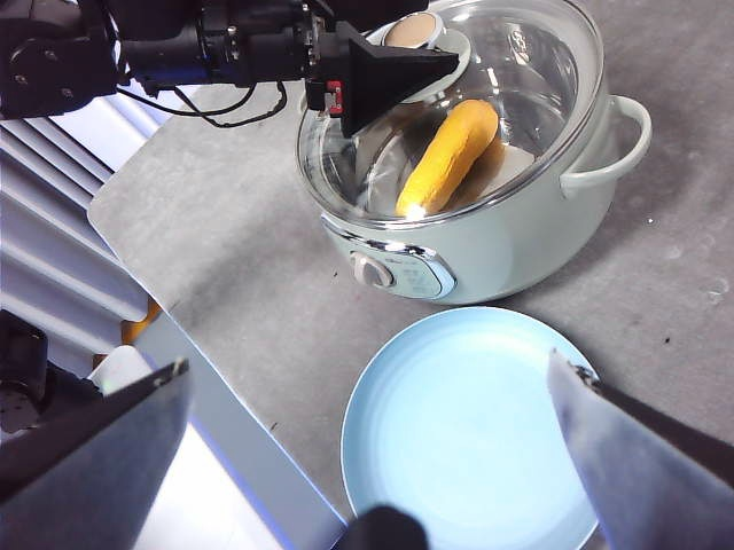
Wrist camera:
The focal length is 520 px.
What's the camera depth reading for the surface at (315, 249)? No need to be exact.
~56 cm
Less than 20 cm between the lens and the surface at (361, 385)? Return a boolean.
False
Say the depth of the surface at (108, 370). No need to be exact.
~59 cm
